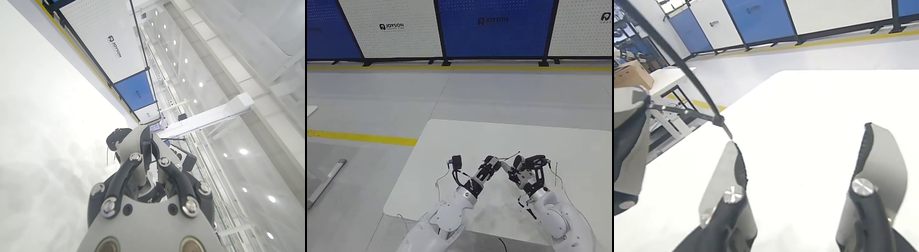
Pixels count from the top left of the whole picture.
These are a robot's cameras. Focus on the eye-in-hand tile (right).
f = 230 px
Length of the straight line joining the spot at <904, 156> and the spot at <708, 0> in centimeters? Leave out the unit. 399.1
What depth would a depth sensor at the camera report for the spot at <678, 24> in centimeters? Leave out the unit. 447.9
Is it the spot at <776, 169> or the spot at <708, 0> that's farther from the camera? spot at <708, 0>
